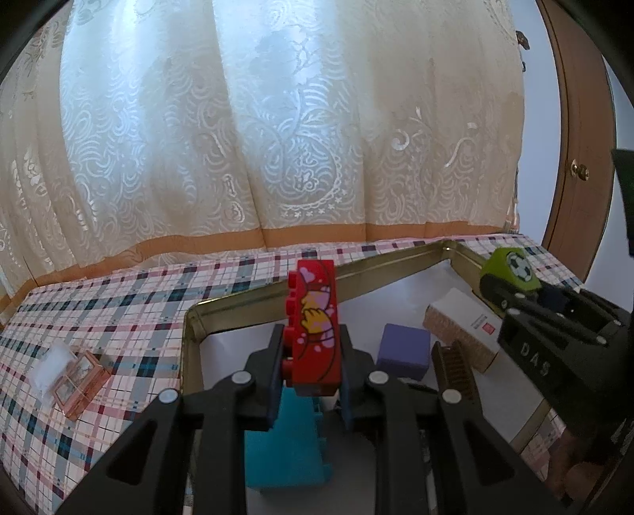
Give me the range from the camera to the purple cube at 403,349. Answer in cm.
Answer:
~16.3 cm
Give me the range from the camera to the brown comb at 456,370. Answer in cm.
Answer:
~14.3 cm
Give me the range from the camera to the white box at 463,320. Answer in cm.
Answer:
~17.0 cm
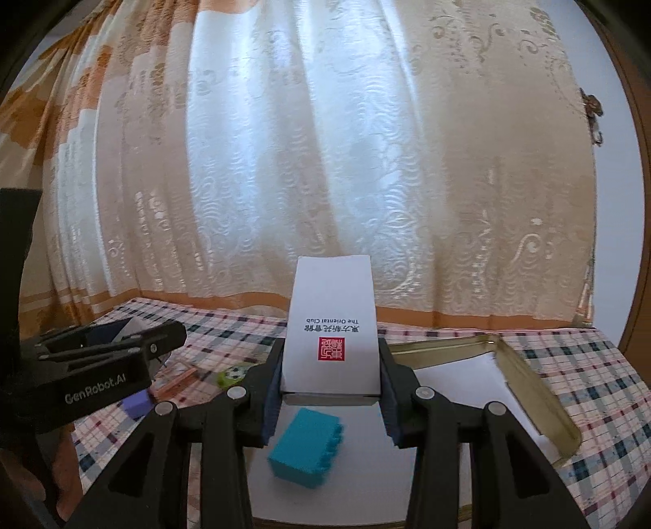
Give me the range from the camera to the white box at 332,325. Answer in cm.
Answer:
~10.9 cm
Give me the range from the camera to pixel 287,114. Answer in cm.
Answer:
~31.7 cm
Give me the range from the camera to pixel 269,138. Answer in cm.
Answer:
~35.4 cm
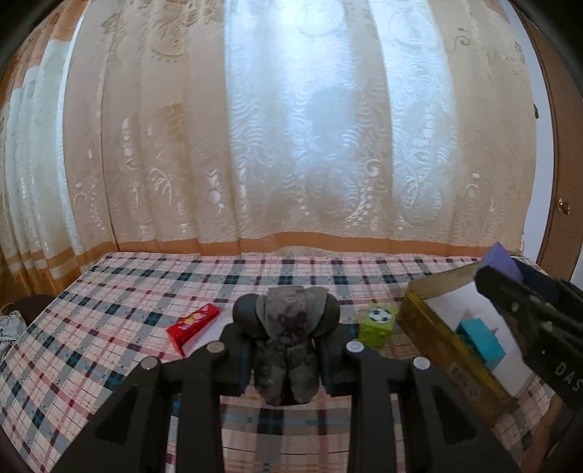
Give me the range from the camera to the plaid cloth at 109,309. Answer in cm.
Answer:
~25.0 cm
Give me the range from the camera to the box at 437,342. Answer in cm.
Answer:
~17.0 cm
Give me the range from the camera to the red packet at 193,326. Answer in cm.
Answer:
~20.3 cm
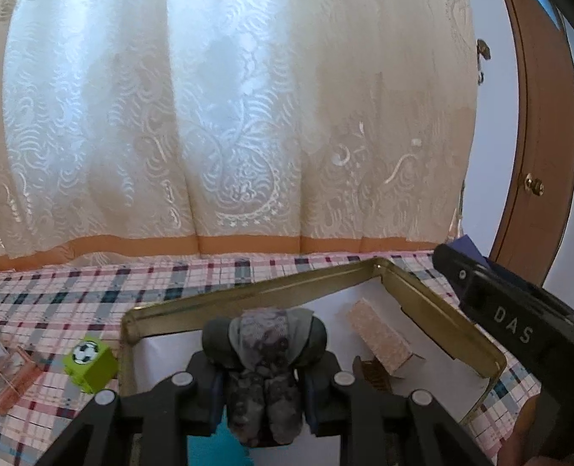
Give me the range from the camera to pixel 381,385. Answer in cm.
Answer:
~16.8 cm
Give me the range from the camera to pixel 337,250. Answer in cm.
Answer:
~40.5 cm
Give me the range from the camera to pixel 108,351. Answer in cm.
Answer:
~15.9 cm
